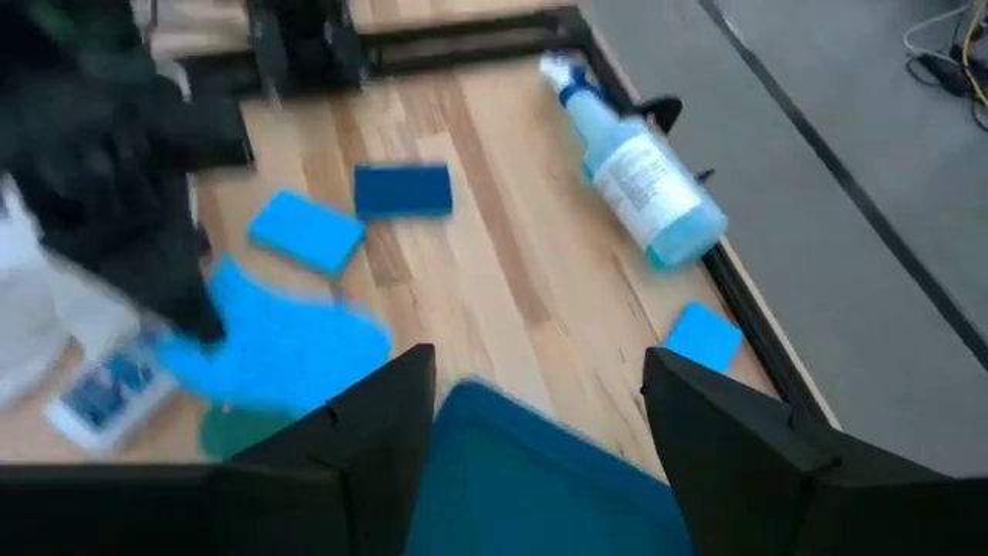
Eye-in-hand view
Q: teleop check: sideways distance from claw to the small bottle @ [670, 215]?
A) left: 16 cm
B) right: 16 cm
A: B
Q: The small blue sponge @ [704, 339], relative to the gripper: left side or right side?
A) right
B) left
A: A
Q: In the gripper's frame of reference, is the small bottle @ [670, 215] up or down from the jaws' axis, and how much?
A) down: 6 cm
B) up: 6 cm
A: A
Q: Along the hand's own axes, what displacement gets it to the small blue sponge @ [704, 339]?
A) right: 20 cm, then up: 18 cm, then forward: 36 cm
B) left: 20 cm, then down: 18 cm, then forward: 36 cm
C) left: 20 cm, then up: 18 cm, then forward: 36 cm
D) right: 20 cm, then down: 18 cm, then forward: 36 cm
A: D
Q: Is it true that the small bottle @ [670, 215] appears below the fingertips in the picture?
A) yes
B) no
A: B
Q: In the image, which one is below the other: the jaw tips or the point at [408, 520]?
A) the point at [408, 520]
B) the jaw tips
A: A
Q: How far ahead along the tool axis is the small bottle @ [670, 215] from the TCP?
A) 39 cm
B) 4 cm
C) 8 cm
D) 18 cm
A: A
